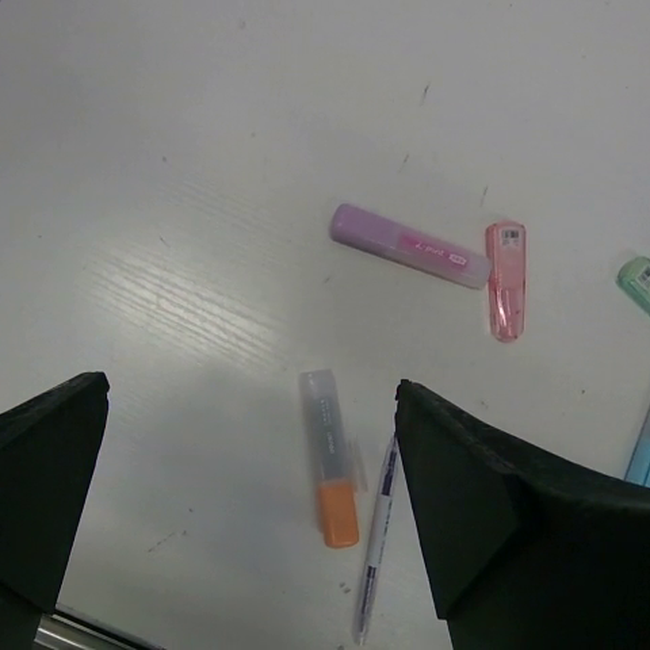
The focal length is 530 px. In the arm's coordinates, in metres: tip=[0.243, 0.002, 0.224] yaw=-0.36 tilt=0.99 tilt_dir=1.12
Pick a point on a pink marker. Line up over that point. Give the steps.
Pink marker: pixel (358, 229)
Where the gripper would land: (221, 386)
Gap right in the image ~ 0.091 m
Gap up in the image ~ 0.106 m
Image right, in the arm's axes = (cos(yaw), sin(yaw)) = (cos(-0.36), sin(-0.36)) = (0.936, -0.352)
Image up, in the arm's axes = (-sin(yaw), cos(yaw)) = (0.352, 0.936)
Move = gap right * image right + gap up * image up = 0.091 * (0.936, -0.352) + 0.106 * (0.352, 0.936) = (0.122, 0.067) m
Goal = tip + move = (0.243, 0.002) + (0.122, 0.067) = (0.365, 0.069) m
Distance to move = sqrt(0.122**2 + 0.067**2) = 0.139 m
Lined up already (within 0.02 m)? 0.139 >= 0.02, so no
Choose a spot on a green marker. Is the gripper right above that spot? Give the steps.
Green marker: pixel (641, 278)
Where the gripper would land: (221, 386)
Gap right in the image ~ 0.304 m
Gap up in the image ~ 0.079 m
Image right, in the arm's axes = (cos(yaw), sin(yaw)) = (cos(-0.36), sin(-0.36)) = (0.936, -0.352)
Image up, in the arm's axes = (-sin(yaw), cos(yaw)) = (0.352, 0.936)
Move = gap right * image right + gap up * image up = 0.304 * (0.936, -0.352) + 0.079 * (0.352, 0.936) = (0.312, -0.033) m
Goal = tip + move = (0.243, 0.002) + (0.312, -0.033) = (0.555, -0.031) m
Distance to move = sqrt(0.312**2 + (-0.033)**2) = 0.314 m
Lined up (within 0.02 m)? 0.314 >= 0.02, so no
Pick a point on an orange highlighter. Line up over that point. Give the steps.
Orange highlighter: pixel (337, 507)
Where the gripper would land: (221, 386)
Gap right in the image ~ 0.077 m
Gap up in the image ~ -0.079 m
Image right, in the arm's axes = (cos(yaw), sin(yaw)) = (cos(-0.36), sin(-0.36)) = (0.936, -0.352)
Image up, in the arm's axes = (-sin(yaw), cos(yaw)) = (0.352, 0.936)
Move = gap right * image right + gap up * image up = 0.077 * (0.936, -0.352) + (-0.079) * (0.352, 0.936) = (0.044, -0.101) m
Goal = tip + move = (0.243, 0.002) + (0.044, -0.101) = (0.287, -0.099) m
Distance to move = sqrt(0.044**2 + (-0.101)**2) = 0.110 m
Lined up already (within 0.02 m)? 0.110 >= 0.02, so no
